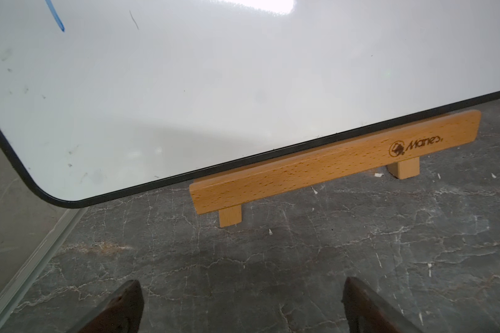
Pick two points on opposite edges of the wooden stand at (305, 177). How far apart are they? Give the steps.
True size ≈ 19.0 cm
Endpoints: (195, 207), (477, 131)
Size in the image = sqrt((477 - 195)^2 + (207 - 131)^2) = 292 px
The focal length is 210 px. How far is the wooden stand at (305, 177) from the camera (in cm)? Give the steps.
Depth = focal length * true size / size in the image = 210 * 19.0 / 292 = 13.7 cm
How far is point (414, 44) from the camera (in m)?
0.132
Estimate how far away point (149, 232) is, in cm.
18.2
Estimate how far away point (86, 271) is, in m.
0.168
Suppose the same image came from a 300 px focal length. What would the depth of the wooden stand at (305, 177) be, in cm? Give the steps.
Depth = focal length * true size / size in the image = 300 * 19.0 / 292 = 19.5 cm
